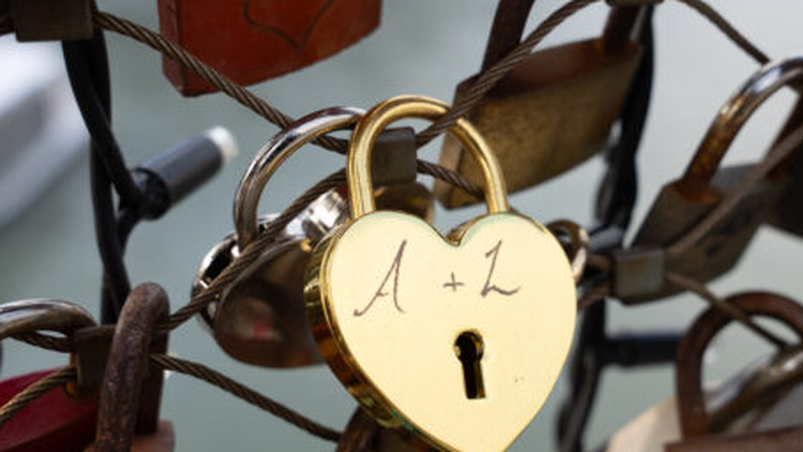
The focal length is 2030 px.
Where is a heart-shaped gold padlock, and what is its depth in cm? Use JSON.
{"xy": [443, 308], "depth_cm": 29.8}
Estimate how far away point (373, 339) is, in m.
0.291
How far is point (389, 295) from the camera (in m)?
0.294
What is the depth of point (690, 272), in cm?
40.1
